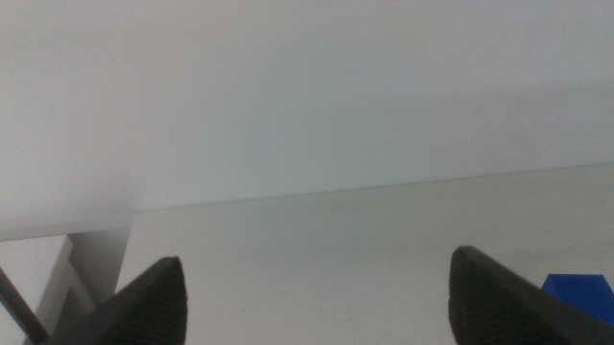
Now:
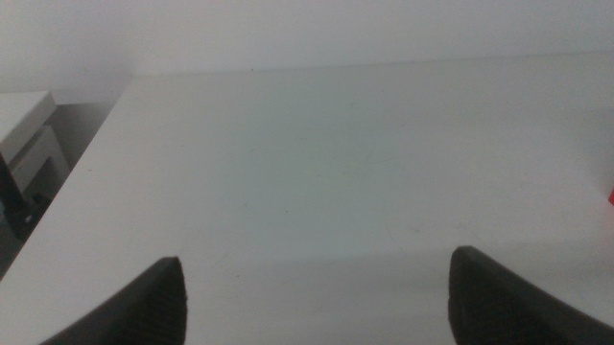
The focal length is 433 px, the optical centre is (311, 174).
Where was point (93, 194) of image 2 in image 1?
out of view
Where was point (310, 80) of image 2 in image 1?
[294, 214]
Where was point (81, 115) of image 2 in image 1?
[95, 241]
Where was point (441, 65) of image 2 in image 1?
[403, 191]
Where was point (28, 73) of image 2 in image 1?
[48, 215]
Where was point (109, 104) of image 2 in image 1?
[120, 232]
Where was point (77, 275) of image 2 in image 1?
out of view
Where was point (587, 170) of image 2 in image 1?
hidden
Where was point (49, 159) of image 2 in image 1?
[74, 292]
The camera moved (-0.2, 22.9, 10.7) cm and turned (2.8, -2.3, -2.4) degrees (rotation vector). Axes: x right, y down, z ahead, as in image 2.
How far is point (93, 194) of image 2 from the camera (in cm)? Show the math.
Match in image 1: out of view, so can't triangulate
Estimated depth ~ 40.8 cm
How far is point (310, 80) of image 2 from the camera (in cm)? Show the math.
Match in image 1: (294, 214)
Lens distortion: small
Corrected for the turn = (294, 214) rotated by (-2.8, 2.3, 2.4) degrees = (309, 235)
Disparity in y = 235 - 80 = 155 px
Pixels from centre = 235 - 174 = 61 px
Depth = (focal length * move down - pixels from centre * move ahead) / disparity = (433 * 22.9 - 61 * 10.7) / 155 = (9915.7 - 652.7) / 155 = 9263 / 155 = 59.8 cm
